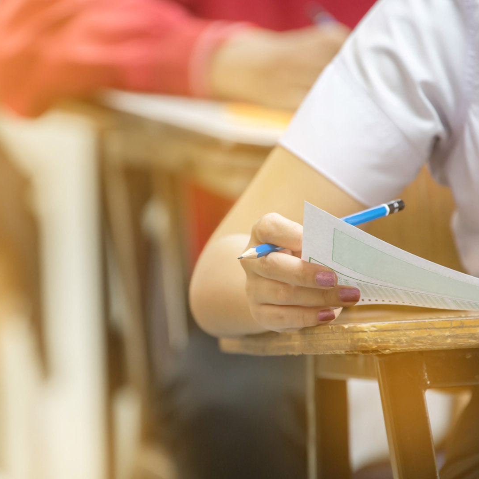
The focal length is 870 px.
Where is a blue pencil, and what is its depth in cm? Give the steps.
Position in the image: (348, 220)
Opposite edges: (238, 257), (403, 203)
Apparent size = √((403 − 238)² + (257 − 203)²) = 174 px
Actual size ≈ 15.0 cm
Distance from the camera = focal length × actual size ÷ apparent size = 870 × 15.0 ÷ 174 = 75.0 cm
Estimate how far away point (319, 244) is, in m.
0.661
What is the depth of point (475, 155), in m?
0.933
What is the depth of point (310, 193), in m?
0.921
